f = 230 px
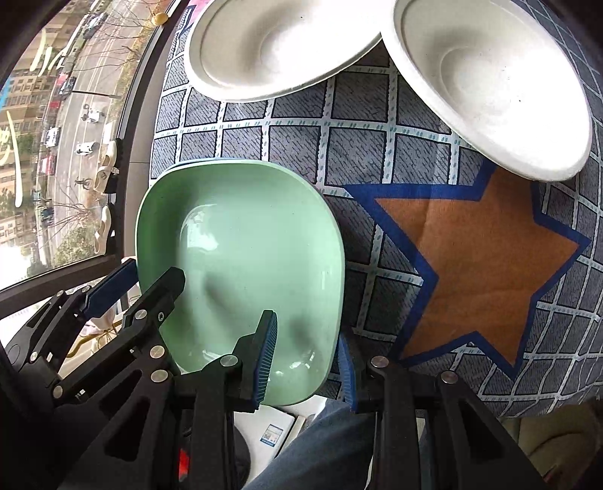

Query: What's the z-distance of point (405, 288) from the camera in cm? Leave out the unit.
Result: 14.0
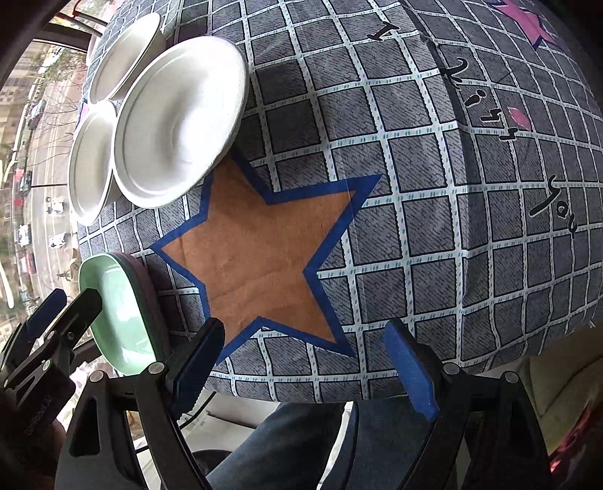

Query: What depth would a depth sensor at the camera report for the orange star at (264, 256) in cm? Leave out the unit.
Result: 16.8
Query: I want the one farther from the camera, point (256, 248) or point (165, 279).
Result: point (165, 279)
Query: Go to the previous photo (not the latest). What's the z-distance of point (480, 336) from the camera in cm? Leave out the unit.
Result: 12.8
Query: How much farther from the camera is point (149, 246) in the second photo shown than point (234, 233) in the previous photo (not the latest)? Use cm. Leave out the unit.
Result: 6.0
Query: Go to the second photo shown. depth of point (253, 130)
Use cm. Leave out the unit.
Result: 15.3
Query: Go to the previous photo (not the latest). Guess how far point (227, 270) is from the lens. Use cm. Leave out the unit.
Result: 14.0
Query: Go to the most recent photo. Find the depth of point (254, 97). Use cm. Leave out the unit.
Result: 14.8
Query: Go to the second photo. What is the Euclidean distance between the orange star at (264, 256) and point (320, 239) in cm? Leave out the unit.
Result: 4.3
